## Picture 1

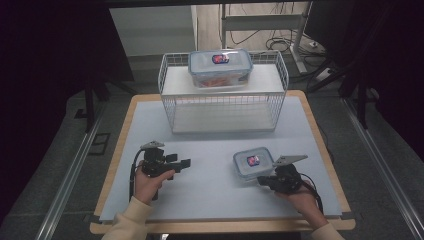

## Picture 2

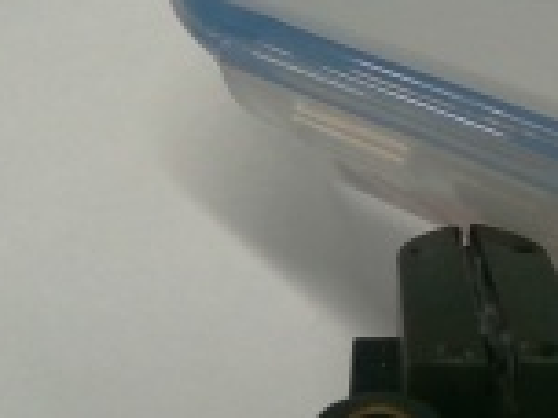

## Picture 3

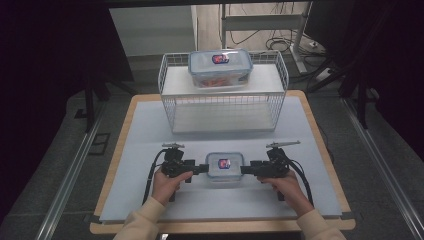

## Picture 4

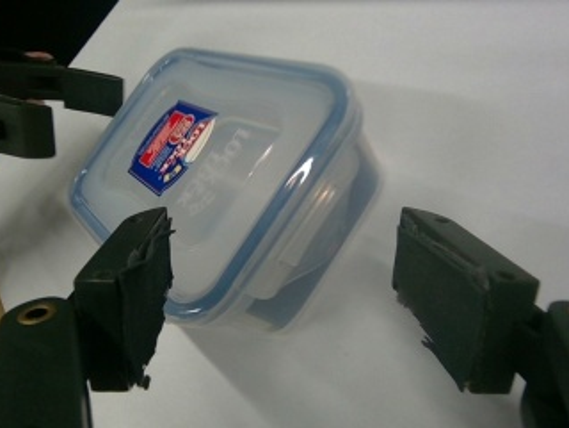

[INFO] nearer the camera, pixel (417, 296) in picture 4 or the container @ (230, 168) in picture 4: Pixel (417, 296) in picture 4.
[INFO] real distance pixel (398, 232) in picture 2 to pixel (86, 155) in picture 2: 0.077 meters.
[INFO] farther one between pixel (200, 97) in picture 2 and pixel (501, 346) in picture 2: Pixel (200, 97) in picture 2.
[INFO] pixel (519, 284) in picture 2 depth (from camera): 0.087 meters.
